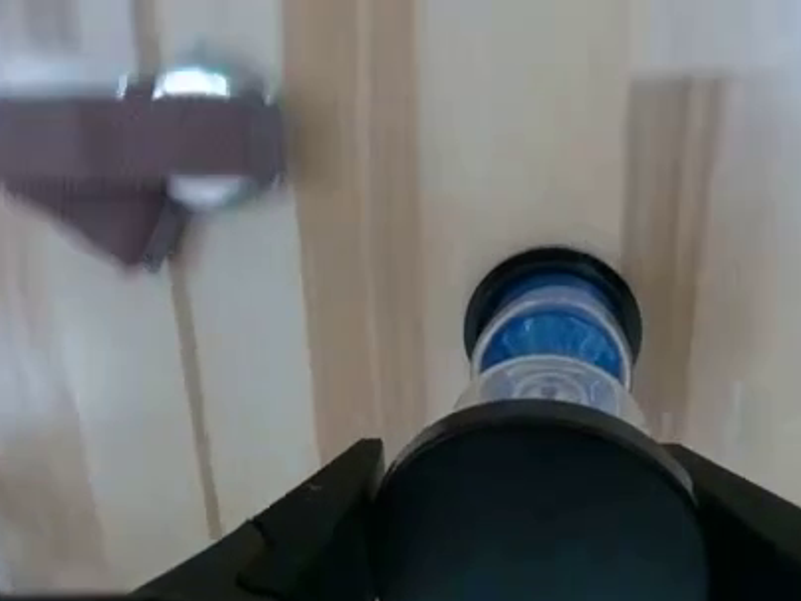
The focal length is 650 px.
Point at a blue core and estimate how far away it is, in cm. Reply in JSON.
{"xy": [550, 332], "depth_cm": 13.9}
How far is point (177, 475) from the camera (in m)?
0.21
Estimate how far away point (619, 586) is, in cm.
8.1
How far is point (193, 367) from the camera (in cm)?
20.2
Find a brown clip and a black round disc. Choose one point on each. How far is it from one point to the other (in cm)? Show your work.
Brown clip: pixel (123, 161), depth ≈ 16.3 cm
Black round disc: pixel (542, 546), depth ≈ 8.1 cm
Gap across the image ≈ 12.1 cm
Depth gap = 16.3 − 8.1 = 8.2 cm
Straight-line distance = √(gap across the image² + depth gap²) = √(12.1² + 8.2²) = 14.6 cm
